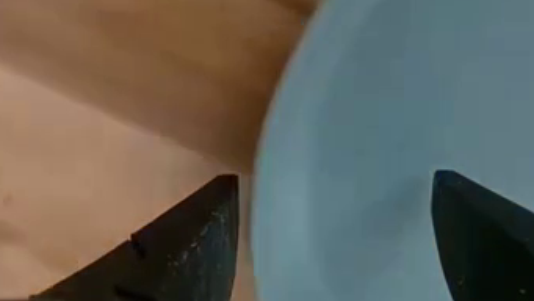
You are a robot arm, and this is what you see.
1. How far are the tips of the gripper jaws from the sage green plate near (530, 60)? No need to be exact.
approximately 51 millimetres
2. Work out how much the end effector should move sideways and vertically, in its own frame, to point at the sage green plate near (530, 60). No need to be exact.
42 millimetres to the right, then 27 millimetres up
